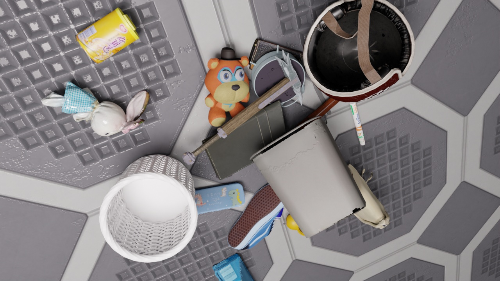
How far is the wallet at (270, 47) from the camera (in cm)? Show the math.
Edge pixels: (249, 55), (302, 52)
Physical size parallel to the image plane ≈ 12.5 cm
Apparent size = sqrt((302 - 249)^2 + (55 - 52)^2) = 53 px
Focal length ≈ 360 px
Distance from the camera = focal length * physical size / apparent size = 360 * 12.5 / 53 = 84.9 cm
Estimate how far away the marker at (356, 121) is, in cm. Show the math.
Edge pixels: (352, 102), (363, 145)
Physical size parallel to the image plane ≈ 12.6 cm
Apparent size = sqrt((363 - 352)^2 + (145 - 102)^2) = 44 px
Distance from the camera = focal length * physical size / apparent size = 360 * 12.6 / 44 = 103.1 cm
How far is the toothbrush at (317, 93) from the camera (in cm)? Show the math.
Edge pixels: (306, 74), (328, 98)
Physical size parallel to the image plane ≈ 8.5 cm
Apparent size = sqrt((328 - 306)^2 + (98 - 74)^2) = 33 px
Distance from the camera = focal length * physical size / apparent size = 360 * 8.5 / 33 = 92.7 cm
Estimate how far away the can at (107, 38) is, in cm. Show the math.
Edge pixels: (84, 51), (132, 20)
Physical size parallel to the image plane ≈ 11.0 cm
Apparent size = sqrt((132 - 84)^2 + (51 - 20)^2) = 57 px
Distance from the camera = focal length * physical size / apparent size = 360 * 11.0 / 57 = 69.5 cm
